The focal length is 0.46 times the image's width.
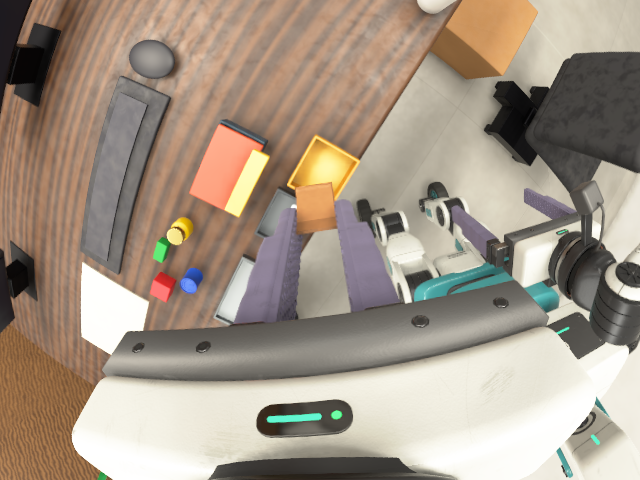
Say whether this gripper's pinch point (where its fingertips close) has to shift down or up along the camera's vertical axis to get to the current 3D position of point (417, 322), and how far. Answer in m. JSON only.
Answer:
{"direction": "down", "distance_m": 0.035}

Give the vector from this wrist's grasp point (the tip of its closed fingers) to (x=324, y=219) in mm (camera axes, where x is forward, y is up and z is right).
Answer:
(-19, -1, 4)

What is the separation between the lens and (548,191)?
4.952ft

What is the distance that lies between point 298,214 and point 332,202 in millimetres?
25

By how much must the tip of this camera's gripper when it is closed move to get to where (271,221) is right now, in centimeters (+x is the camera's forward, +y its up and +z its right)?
(55.3, 3.4, -12.5)

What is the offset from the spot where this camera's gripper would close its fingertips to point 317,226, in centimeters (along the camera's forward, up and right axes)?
(-2.7, -0.6, 0.0)

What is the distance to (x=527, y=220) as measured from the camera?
5.238 feet

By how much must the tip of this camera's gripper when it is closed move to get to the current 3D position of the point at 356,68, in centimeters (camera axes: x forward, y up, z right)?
(39.9, 38.6, 8.7)

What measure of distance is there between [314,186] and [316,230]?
0.048m

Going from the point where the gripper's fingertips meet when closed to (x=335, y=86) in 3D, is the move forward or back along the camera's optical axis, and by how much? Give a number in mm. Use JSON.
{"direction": "forward", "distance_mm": 418}

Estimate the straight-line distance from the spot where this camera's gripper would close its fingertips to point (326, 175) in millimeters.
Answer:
526

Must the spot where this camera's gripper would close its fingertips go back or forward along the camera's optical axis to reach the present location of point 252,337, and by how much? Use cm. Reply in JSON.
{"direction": "back", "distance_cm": 13.2}

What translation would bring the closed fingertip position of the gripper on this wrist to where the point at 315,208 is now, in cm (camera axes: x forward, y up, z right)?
(-0.9, 0.7, -0.2)

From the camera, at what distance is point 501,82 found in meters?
1.203

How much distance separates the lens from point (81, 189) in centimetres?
70.8

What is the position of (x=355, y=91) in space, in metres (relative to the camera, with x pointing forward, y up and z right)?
(0.631, 0.349, 0.083)

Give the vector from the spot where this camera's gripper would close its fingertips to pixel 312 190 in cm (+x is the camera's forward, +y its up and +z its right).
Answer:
(0.5, 2.2, -0.4)

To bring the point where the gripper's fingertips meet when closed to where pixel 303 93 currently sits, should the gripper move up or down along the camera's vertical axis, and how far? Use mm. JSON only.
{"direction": "up", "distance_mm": 328}

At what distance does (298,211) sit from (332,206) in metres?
0.023

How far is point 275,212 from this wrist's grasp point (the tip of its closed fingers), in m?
0.557
